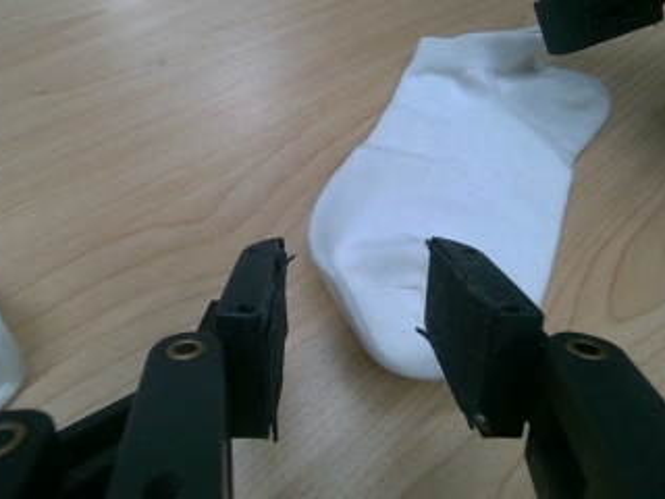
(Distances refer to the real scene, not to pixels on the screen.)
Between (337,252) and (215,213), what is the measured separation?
5.0cm

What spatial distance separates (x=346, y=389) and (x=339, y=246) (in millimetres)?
43

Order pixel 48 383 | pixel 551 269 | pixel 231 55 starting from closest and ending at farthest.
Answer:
pixel 48 383, pixel 551 269, pixel 231 55

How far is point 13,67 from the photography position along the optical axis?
20.2 cm

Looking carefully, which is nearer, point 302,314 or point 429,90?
point 302,314

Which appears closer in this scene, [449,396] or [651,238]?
[449,396]

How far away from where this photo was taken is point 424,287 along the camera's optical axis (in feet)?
0.443

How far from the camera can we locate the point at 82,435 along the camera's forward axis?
0.196 feet

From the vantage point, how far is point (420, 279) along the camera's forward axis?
137mm

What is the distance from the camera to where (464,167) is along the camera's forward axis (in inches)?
6.91

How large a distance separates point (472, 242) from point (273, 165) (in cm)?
8.0

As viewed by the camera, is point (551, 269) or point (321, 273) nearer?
point (321, 273)

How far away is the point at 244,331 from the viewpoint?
0.234ft

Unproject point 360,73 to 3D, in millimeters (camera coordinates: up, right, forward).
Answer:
(83, 13, 214)

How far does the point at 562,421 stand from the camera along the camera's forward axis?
0.205 ft

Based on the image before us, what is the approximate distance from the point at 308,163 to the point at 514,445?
11.8 cm

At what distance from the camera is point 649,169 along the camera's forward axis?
0.188 meters

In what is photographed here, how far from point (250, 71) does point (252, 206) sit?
8.3 centimetres

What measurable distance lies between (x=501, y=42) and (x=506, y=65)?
0.034ft

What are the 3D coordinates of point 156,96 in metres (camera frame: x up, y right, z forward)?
(0.068, -0.078, 0.196)

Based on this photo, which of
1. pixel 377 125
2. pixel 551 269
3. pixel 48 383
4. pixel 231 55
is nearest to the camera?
pixel 48 383

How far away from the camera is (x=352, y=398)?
0.126 metres

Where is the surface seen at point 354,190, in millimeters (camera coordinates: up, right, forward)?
(21, 8, 162)
